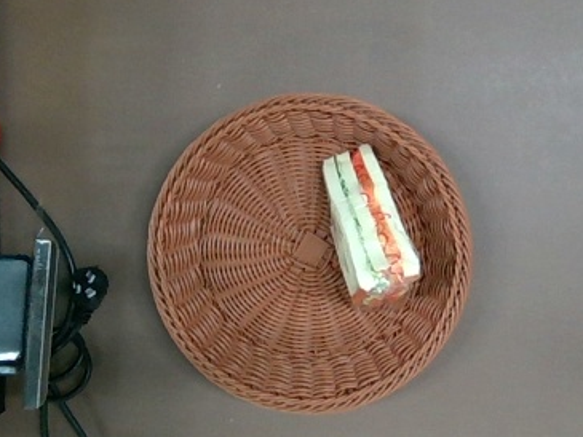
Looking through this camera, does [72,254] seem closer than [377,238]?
No

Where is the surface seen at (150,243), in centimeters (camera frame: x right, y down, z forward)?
(-12.4, 2.2, 56.8)

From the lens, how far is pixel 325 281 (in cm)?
59.5

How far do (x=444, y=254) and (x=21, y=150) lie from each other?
0.420 meters

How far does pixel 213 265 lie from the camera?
60.5 cm

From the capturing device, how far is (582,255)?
585 mm

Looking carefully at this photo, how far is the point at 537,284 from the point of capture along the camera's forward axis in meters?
0.592

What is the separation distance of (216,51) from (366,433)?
40.5cm

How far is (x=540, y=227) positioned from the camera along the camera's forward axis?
587mm

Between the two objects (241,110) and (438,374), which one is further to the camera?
(438,374)

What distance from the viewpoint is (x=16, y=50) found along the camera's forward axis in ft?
2.037

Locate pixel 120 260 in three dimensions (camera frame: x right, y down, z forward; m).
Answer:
(-0.167, 0.042, 0.629)

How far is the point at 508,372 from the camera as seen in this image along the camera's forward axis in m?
0.602

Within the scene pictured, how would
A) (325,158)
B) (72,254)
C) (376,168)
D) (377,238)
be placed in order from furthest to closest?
(72,254)
(325,158)
(376,168)
(377,238)

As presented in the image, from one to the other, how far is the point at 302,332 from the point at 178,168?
19.5 cm

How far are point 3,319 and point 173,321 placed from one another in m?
0.144

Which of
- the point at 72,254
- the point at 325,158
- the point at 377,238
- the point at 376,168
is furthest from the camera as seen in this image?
the point at 72,254

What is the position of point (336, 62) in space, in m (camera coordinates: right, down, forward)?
(0.044, -0.149, 0.592)

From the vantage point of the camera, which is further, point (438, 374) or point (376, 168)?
point (438, 374)

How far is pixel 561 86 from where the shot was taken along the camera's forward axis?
22.57 inches

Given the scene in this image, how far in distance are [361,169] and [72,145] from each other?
11.25 inches

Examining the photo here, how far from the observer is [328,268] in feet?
1.945

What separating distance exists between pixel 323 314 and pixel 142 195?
21.1 cm
